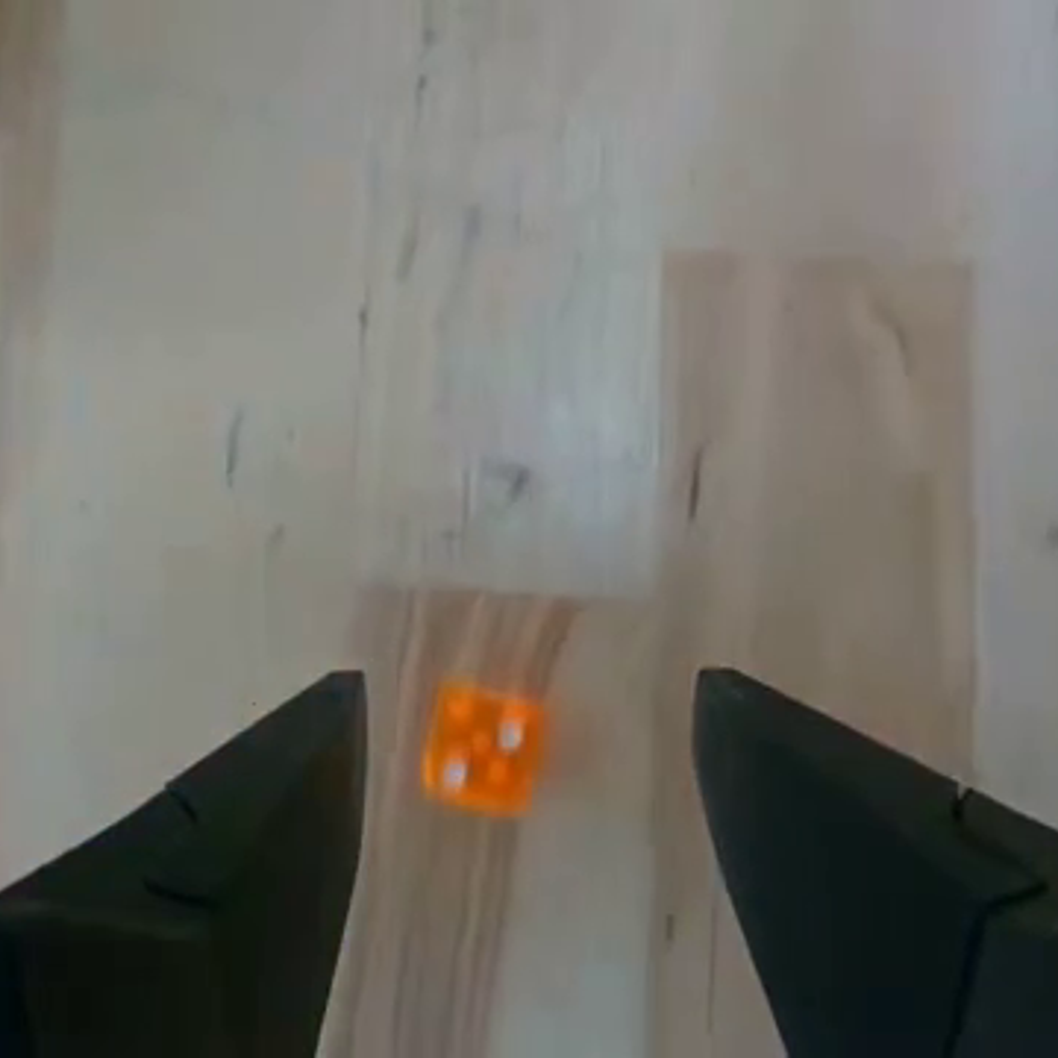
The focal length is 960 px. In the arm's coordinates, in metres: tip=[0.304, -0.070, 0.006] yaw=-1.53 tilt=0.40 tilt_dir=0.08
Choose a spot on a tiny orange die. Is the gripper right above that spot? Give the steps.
Tiny orange die: pixel (483, 747)
Going straight down, the gripper lands at: (530, 685)
Offset right in the picture ≈ -0.006 m
Offset up in the picture ≈ -0.007 m
Picture right, in the arm's axes = (cos(yaw), sin(yaw)) = (cos(-1.53), sin(-1.53)) = (0.041, -0.999)
Picture up, in the arm's axes = (-sin(yaw), cos(yaw)) = (0.999, 0.041)
Move = offset right × picture right + offset up × picture up = -0.006 × (0.041, -0.999) + (-0.007) × (0.999, 0.041) = (-0.007, 0.006) m
Goal = tip + move = (0.304, -0.070) + (-0.007, 0.006) = (0.297, -0.064) m
Distance to move = √((-0.007)² + 0.006²) = 0.009 m
Lined up (within 0.02 m)? 0.009 < 0.02, so yes
